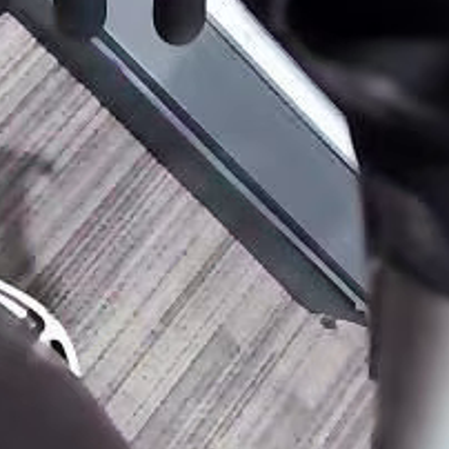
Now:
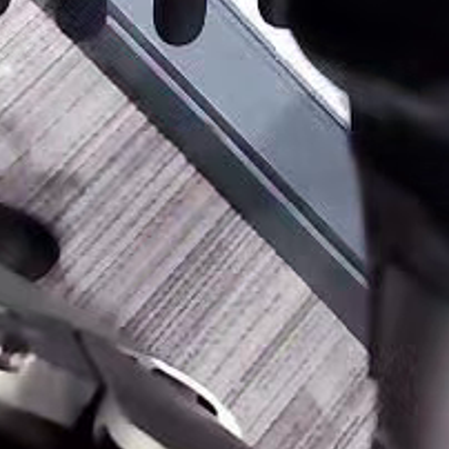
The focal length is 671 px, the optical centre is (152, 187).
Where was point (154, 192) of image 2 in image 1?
[67, 136]
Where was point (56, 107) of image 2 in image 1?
out of view
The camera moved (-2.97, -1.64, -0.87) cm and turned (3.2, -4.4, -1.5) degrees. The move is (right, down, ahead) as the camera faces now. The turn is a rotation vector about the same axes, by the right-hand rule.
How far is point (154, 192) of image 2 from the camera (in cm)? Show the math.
Match in image 1: (67, 136)
Lens distortion: small
Without the rotation = (67, 136) rotated by (-3.2, 4.4, 1.5) degrees = (120, 172)
Disparity in x = 120 - 154 = -34 px
Pixels from centre = 120 - 152 = -32 px
Depth = (focal length * move right - pixels from centre * move ahead) / disparity = (671 * (-2.97) - (-32) * (-0.87)) / (-34) = (-1992.87 - 27.84) / (-34) = -2020.71 / (-34) = 59.4 cm
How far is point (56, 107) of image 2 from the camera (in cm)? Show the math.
Match in image 1: out of view, so can't triangulate
Depth by eye: about 58.7 cm
